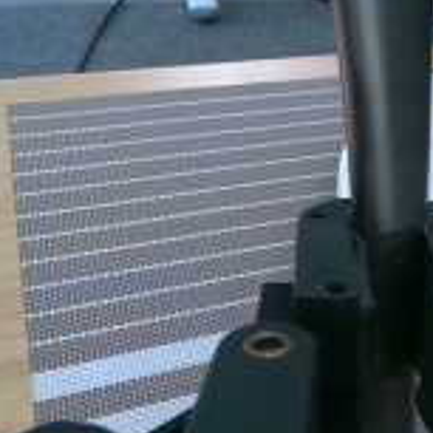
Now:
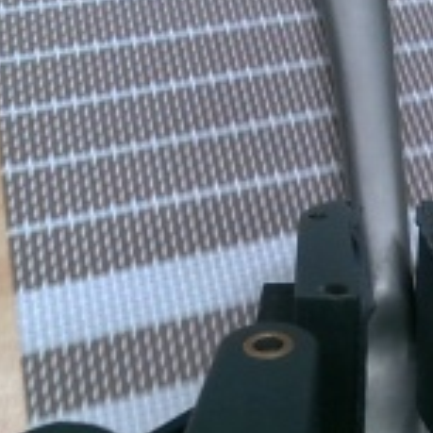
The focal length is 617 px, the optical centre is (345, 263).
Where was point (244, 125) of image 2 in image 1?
[152, 291]
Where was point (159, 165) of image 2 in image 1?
[107, 312]
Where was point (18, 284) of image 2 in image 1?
[33, 370]
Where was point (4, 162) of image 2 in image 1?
[27, 312]
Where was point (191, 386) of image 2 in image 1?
[119, 414]
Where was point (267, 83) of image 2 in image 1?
[165, 270]
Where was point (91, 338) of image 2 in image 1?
[70, 394]
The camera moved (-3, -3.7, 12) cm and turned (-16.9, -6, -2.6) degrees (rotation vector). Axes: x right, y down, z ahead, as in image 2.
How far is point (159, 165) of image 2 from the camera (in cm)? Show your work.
Match in image 1: (107, 312)
Lens distortion: small
Corrected for the turn = (107, 312) rotated by (16.9, 6, 2.6) degrees = (177, 120)
Shift in y = 120 - 165 = -45 px
Pixels from centre = 120 - 263 = -143 px
Depth = (focal length * move down - pixels from centre * move ahead) / shift = (617 * (-3.7) - (-143) * 12) / (-45) = (-2282.9 - (-1716)) / (-45) = -566.9 / (-45) = 12.6 cm
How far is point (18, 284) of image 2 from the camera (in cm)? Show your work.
Match in image 1: (33, 370)
Lens distortion: small
Corrected for the turn = (33, 370) rotated by (16.9, 6, 2.6) degrees = (111, 174)
Shift in y = 174 - 284 = -110 px
Pixels from centre = 174 - 263 = -89 px
Depth = (focal length * move down - pixels from centre * move ahead) / shift = (617 * (-3.7) - (-89) * 12) / (-110) = (-2282.9 - (-1068)) / (-110) = -1214.9 / (-110) = 11.0 cm
